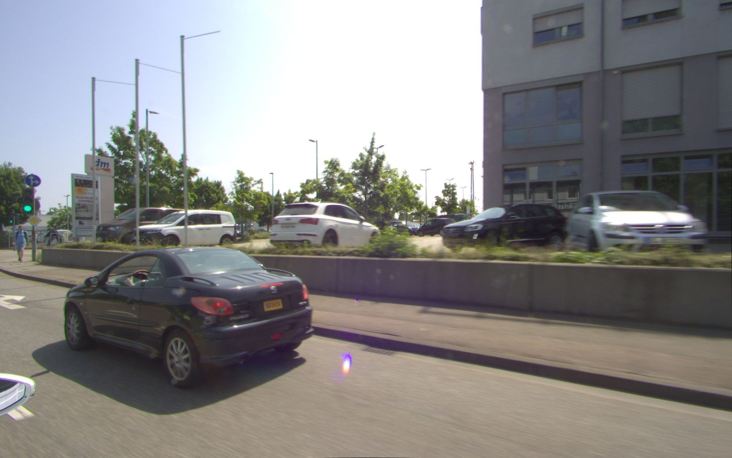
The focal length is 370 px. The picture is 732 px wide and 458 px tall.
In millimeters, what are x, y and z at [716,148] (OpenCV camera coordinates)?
(12826, -3066, 13710)

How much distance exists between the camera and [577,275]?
20.6ft

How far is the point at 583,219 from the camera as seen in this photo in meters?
8.65

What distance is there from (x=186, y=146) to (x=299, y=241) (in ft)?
18.6

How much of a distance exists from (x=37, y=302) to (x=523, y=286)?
10.4 metres

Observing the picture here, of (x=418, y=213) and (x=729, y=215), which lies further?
(x=418, y=213)

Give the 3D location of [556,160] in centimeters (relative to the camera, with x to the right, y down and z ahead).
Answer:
(811, -310, 1596)

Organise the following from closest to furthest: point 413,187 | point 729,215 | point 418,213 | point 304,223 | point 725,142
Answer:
point 304,223 → point 725,142 → point 729,215 → point 413,187 → point 418,213

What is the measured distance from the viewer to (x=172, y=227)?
620 inches

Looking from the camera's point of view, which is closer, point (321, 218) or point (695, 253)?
point (695, 253)

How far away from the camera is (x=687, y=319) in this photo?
5.49 meters

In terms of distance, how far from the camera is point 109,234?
1645 centimetres

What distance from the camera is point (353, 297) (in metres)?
8.19

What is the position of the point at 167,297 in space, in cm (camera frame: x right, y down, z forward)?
(-201, 59, 377)

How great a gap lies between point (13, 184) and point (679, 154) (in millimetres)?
51357

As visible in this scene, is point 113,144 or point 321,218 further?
point 113,144

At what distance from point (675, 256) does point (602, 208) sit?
1.90 m

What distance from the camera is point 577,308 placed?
20.4 feet

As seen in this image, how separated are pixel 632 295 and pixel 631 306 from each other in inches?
6.0

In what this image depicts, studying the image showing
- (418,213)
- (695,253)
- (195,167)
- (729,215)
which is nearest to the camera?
(695,253)

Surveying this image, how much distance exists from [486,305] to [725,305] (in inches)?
131

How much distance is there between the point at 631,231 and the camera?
6.79 m

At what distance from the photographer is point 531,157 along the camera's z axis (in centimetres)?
1641
